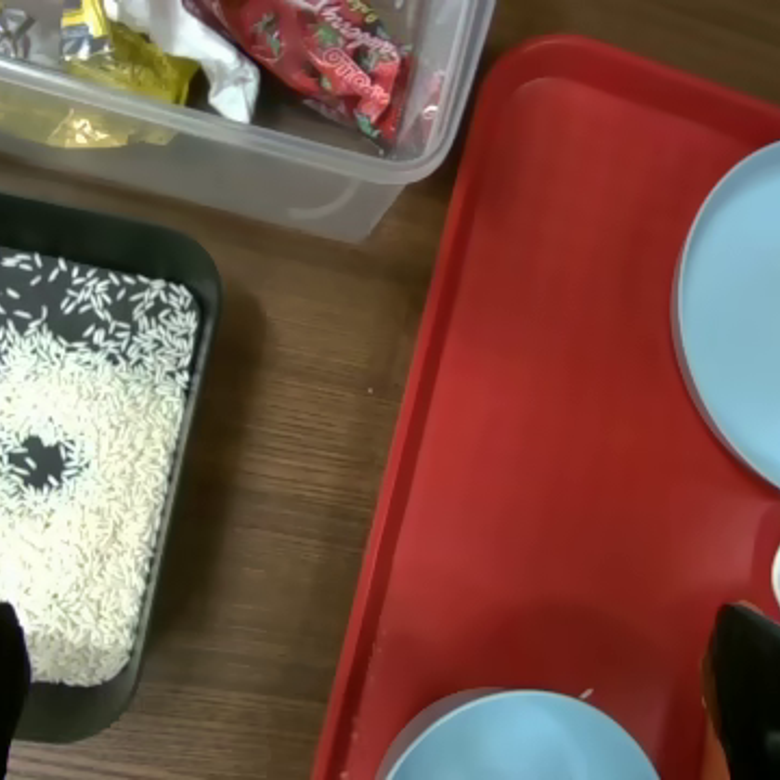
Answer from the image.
Q1. Quick one: in the hand's frame, is the pale blue bowl near (x=492, y=735) up or down from the tool line, and how far (mm)?
A1. Down by 187 mm.

Q2. Estimate the straight-line distance from the gripper tips to the white tissue near (x=237, y=72). In mm, please.
A2. 265 mm.

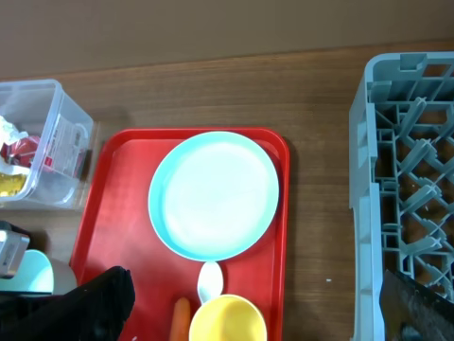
Q3. Quick one: in the hand's frame, is the carrot near (x=182, y=315) up or down from the tool line, and how far (mm)?
A3. Down by 246 mm.

Q4. Estimate the straight-line distance from the gripper tips to the plate near (x=215, y=183). In mm, please.
A4. 354 mm.

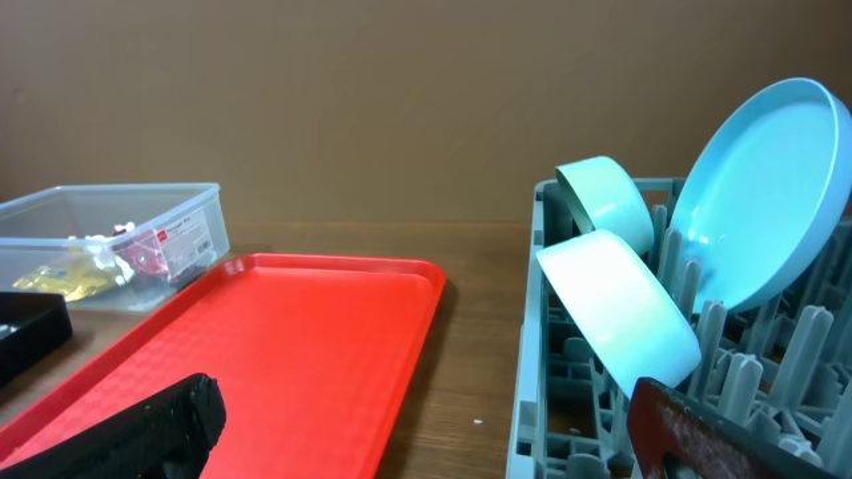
Q5. Estimate the straight-line distance from the gripper tips to the red tray near (x=300, y=326). In mm, please.
A5. 367 mm.

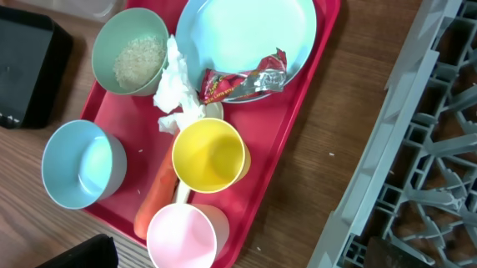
Q6. Estimate the straight-line distance from the gripper tips to the light blue bowl near (x=83, y=159). In mm, please.
A6. 392 mm.

